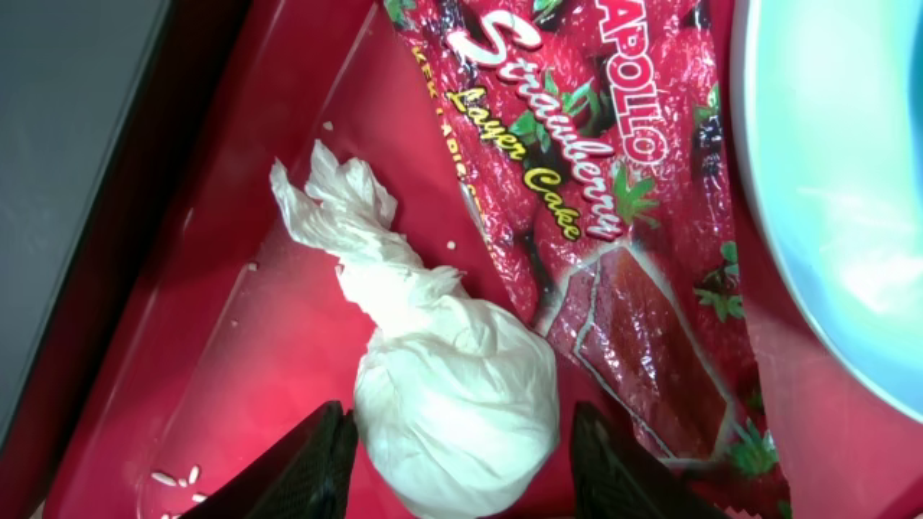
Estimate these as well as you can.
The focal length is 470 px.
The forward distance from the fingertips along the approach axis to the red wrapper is 2.5 centimeters.
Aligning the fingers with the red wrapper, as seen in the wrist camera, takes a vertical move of 6.4 centimeters up.
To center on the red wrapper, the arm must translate right.
